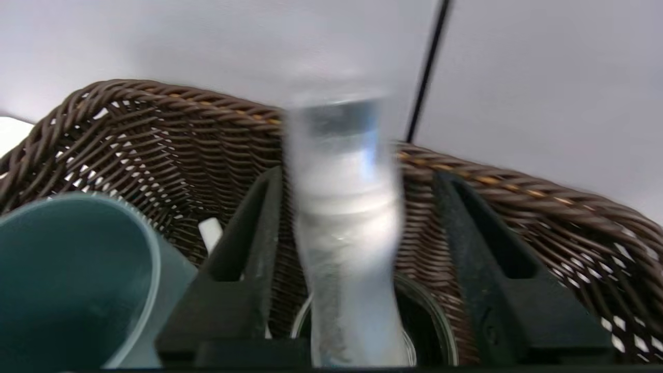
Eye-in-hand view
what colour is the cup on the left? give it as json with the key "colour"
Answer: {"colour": "teal"}
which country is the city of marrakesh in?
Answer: marrakesh is in morocco.
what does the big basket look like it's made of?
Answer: it looks like it's made of woven wicker.
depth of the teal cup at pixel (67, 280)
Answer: 15.4 centimeters
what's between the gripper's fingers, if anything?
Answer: a pale, blurry bottle-like object
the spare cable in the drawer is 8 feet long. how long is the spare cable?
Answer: 8 feet
